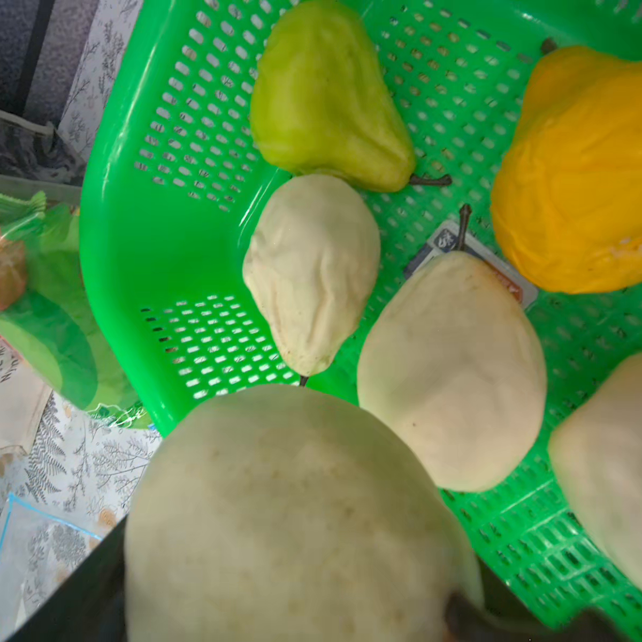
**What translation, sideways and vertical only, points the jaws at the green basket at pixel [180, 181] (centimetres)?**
Left: 6.0 cm, up: 6.3 cm

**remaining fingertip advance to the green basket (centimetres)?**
16.6 cm

